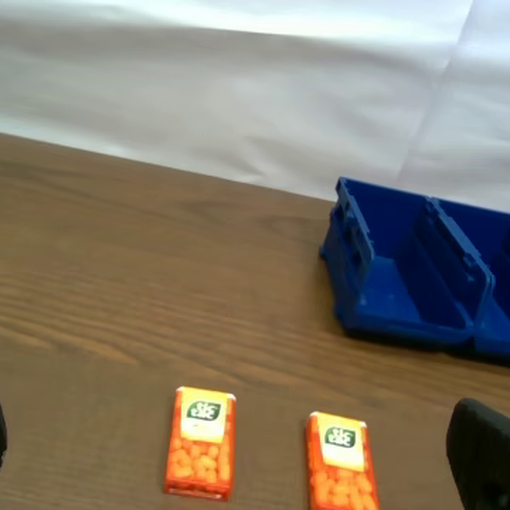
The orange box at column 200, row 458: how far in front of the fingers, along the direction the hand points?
10.9 cm
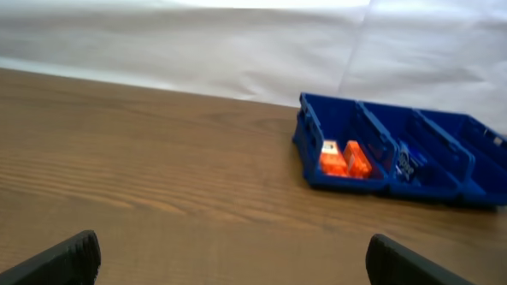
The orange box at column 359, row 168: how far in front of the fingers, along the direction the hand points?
25.8 cm
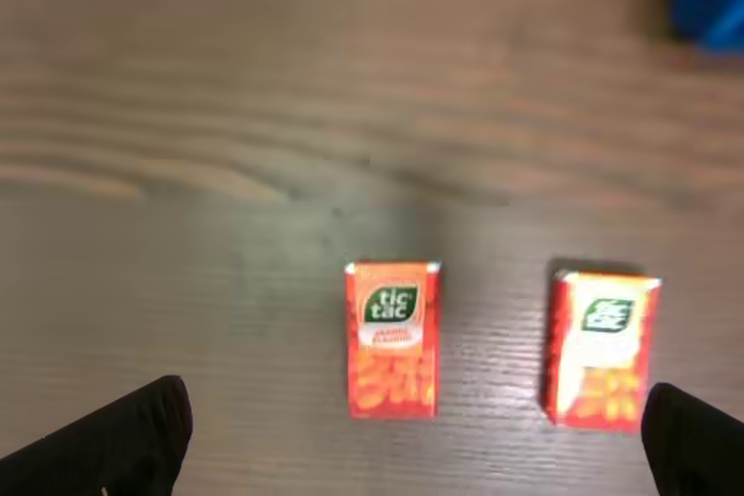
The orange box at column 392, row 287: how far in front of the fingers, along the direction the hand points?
8.8 cm
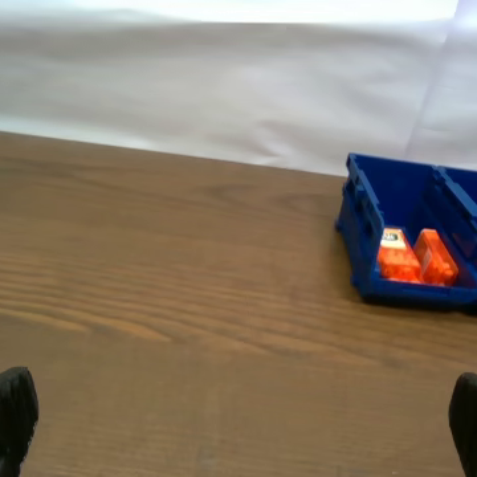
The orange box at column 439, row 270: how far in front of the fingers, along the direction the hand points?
25.8 cm
